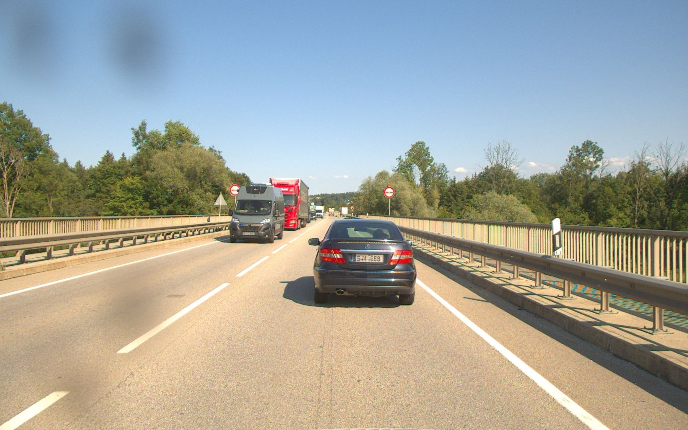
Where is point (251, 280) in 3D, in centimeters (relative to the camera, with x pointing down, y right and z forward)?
(137, -203, 1293)

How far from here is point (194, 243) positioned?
26449 mm

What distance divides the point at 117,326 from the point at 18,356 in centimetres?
166

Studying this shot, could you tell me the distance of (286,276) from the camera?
13.9 meters

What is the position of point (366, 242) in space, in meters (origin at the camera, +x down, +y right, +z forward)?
(0.39, 0.32, 8.64)

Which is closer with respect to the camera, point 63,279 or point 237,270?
point 63,279

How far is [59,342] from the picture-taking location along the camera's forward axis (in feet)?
22.4

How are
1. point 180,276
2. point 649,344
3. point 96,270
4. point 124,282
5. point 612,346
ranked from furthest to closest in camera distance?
point 96,270
point 180,276
point 124,282
point 612,346
point 649,344

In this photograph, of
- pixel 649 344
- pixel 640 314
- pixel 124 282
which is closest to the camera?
pixel 649 344

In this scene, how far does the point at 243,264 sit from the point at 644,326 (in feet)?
38.9

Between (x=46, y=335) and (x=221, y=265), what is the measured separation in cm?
937

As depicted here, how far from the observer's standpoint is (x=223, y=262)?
17.4 metres

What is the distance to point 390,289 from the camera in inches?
337

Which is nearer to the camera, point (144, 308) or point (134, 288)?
point (144, 308)

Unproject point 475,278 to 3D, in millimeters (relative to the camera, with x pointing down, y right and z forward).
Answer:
(1348, 2934, 13037)

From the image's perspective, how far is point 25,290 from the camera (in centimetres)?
1088

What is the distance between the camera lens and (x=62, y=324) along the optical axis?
311 inches

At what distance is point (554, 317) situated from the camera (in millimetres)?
8458

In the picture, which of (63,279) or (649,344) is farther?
(63,279)

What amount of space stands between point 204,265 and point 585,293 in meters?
10.3

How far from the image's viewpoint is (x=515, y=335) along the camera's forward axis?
24.7 ft

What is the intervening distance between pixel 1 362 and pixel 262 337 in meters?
2.71

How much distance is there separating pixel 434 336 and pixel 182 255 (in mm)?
13859
